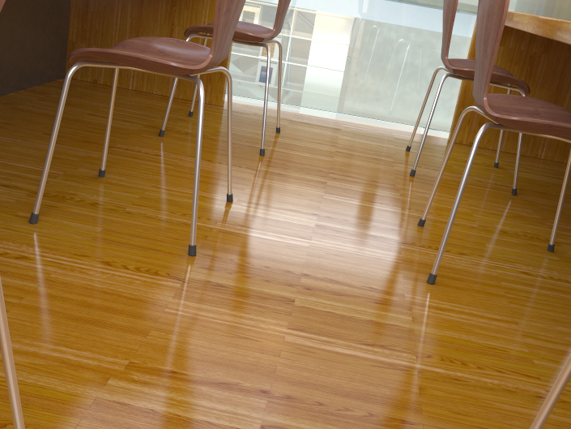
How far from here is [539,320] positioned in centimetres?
153

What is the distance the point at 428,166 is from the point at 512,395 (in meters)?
1.59

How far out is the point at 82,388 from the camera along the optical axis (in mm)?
1038

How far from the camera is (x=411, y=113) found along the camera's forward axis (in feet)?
10.8

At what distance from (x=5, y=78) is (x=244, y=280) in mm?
1681

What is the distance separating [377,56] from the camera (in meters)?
3.21

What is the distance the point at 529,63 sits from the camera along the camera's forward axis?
3113 mm

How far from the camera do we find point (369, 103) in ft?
10.7

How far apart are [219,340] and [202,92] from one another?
0.55m

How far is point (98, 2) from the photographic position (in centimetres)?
311

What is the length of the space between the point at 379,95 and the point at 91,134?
1.42 meters

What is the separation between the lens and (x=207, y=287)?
142 cm

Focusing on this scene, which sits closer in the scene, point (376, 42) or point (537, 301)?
point (537, 301)

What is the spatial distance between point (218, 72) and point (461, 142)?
114 cm

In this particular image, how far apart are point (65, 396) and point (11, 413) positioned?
0.14 meters

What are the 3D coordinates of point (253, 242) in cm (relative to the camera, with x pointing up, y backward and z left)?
(-7, -168, 7)

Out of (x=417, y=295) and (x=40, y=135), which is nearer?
(x=417, y=295)

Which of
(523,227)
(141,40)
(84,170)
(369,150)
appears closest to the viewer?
(141,40)

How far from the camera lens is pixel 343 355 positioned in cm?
125

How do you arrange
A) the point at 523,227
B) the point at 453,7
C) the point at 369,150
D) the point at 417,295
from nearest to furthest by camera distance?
1. the point at 417,295
2. the point at 523,227
3. the point at 453,7
4. the point at 369,150

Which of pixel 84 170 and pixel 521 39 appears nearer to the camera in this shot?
pixel 84 170

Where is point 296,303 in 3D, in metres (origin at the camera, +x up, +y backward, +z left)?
(-0.17, -1.41, -0.02)

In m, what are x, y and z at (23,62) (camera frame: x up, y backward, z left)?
(0.59, -2.80, 1.03)
